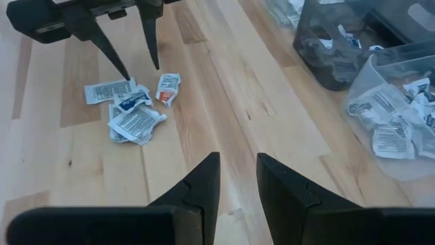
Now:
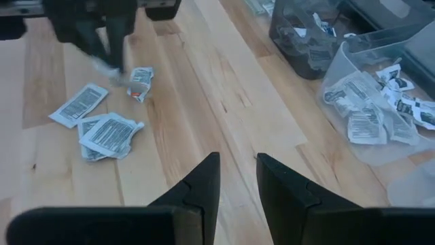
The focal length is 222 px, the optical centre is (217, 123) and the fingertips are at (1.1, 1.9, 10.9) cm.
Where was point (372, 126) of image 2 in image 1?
[399, 140]
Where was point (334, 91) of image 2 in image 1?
[359, 103]
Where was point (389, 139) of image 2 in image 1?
[418, 155]
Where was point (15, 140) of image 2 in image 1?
[53, 139]
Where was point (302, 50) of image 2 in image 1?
[326, 62]
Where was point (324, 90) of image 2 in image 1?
[349, 102]
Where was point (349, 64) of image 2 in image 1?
[376, 76]
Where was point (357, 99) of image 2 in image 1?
[384, 112]
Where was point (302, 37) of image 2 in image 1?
[327, 48]
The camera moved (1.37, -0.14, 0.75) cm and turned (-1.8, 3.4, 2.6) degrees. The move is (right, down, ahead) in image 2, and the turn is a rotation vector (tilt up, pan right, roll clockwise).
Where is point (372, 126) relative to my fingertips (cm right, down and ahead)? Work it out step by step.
In image 1: (399, 140)
Lens distortion: small
With the camera's turn undone = (399, 140) rotated by (1.8, -3.4, -2.6) degrees = (378, 125)
Parallax in x = 378 − 372 = 6 px, too small to triangulate
Estimated depth ≈ 27.9 cm
Right of the camera ≈ 19.8 cm
Down from the camera ≈ 0.4 cm
From the fingertips = (right, down, depth) − fingertips = (19.8, 0.4, 27.9) − (1.1, 1.9, 10.9) = (18.7, -1.5, 17.0) cm
Would the fingertips close on that exact spot? no
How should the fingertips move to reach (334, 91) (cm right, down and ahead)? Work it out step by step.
In image 1: (359, 103)
Lens distortion: small
With the camera's turn undone = (359, 103) rotated by (1.8, -3.4, -2.6) degrees = (340, 91)
Parallax in x = 340 − 334 = 6 px, too small to triangulate
Estimated depth ≈ 28.7 cm
Right of the camera ≈ 15.4 cm
Down from the camera ≈ -4.1 cm
From the fingertips = (right, down, depth) − fingertips = (15.4, -4.1, 28.7) − (1.1, 1.9, 10.9) = (14.3, -6.0, 17.8) cm
Would the fingertips close on that exact spot? no
